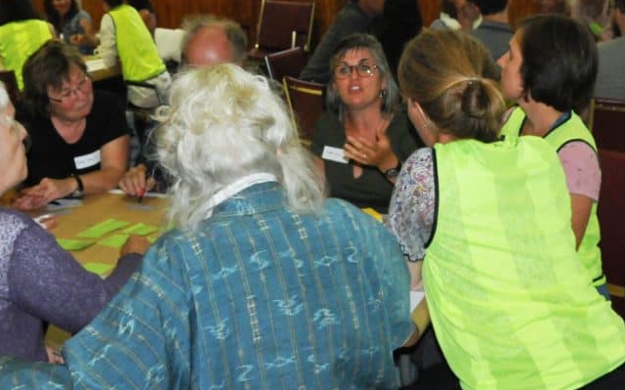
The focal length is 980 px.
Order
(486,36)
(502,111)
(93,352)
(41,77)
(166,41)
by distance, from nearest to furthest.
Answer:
(93,352) → (502,111) → (41,77) → (486,36) → (166,41)

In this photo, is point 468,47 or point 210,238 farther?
point 468,47

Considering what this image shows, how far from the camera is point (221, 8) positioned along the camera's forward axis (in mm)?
8962

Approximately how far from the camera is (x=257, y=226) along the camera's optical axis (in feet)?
5.29

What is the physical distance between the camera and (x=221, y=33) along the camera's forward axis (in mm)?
3381

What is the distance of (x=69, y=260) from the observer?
6.03 ft

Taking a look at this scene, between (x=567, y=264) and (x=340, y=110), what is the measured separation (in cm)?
152

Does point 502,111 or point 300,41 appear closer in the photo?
point 502,111

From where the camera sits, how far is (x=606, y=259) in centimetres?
292

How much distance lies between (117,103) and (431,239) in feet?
6.24

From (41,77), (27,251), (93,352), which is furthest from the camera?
(41,77)

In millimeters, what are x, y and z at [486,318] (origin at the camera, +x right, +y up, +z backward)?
(345, -244, -1949)

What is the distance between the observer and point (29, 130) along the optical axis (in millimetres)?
3357

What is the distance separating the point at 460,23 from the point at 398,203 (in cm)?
442

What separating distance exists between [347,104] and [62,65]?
97 cm

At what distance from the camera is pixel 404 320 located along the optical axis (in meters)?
1.79

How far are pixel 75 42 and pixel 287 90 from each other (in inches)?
131

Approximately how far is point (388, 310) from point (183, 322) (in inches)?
15.7

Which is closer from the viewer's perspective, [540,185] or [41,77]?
[540,185]

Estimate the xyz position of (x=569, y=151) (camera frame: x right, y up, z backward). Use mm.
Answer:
(652, 111, -2520)

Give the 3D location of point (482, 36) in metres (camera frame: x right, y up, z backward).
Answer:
(0.88, 0.82, -5.13)

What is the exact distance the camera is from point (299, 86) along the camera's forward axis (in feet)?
14.8

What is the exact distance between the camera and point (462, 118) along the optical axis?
2.19m
